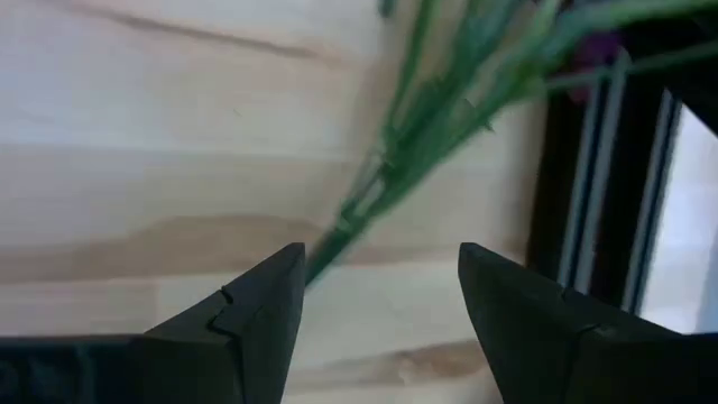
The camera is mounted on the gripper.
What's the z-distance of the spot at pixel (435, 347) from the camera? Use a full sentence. The distance between the camera and the spot at pixel (435, 347) comes out to 17.8 cm.
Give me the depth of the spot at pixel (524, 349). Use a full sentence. The distance between the camera and the spot at pixel (524, 349) comes out to 7.2 cm.
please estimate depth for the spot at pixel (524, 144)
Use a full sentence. The camera sees the spot at pixel (524, 144) at a depth of 17.2 cm.
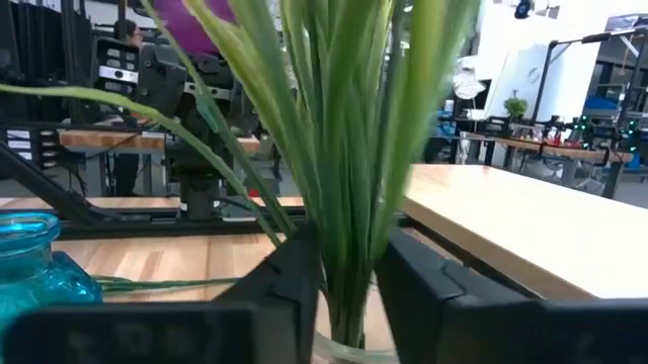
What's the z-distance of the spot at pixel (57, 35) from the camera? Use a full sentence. The distance between the camera and the spot at pixel (57, 35) comes out to 200.3 cm.
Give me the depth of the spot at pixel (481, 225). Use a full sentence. The distance between the camera and the spot at pixel (481, 225) comes out to 19.0 cm.
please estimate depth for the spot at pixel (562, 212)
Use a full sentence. The camera sees the spot at pixel (562, 212) at a depth of 22.8 cm.
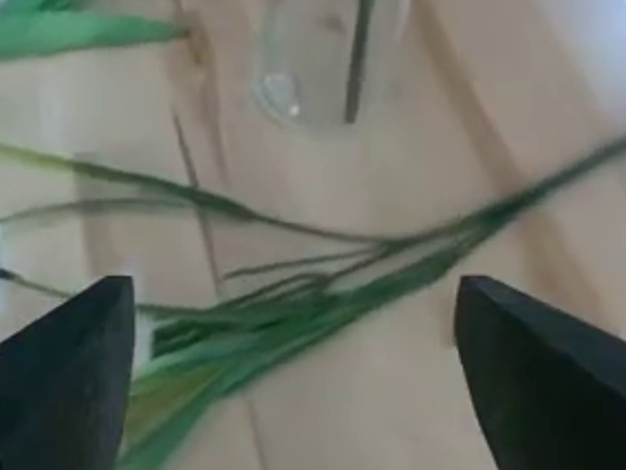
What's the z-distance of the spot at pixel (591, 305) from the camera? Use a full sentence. The distance between the camera and the spot at pixel (591, 305) comes out to 28.4 cm.
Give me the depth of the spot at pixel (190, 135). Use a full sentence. The distance between the camera and the spot at pixel (190, 135) comes out to 28.8 cm.
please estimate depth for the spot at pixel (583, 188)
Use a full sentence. The camera sees the spot at pixel (583, 188) at a depth of 30.6 cm.
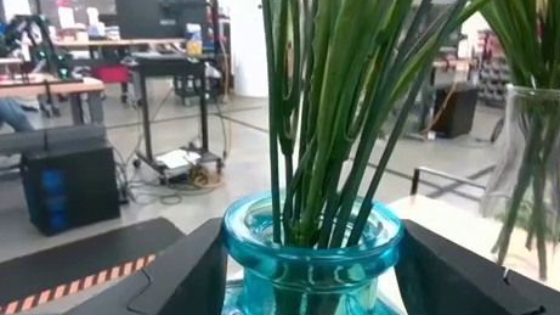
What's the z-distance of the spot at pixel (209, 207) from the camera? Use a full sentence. The distance between the camera and the spot at pixel (209, 207) comes out to 224.0 cm.
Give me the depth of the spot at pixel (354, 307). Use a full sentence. The distance between the camera and the spot at pixel (354, 307) comes out to 9.4 cm.
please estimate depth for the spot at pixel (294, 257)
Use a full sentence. The camera sees the spot at pixel (294, 257) at a depth of 8.8 cm.
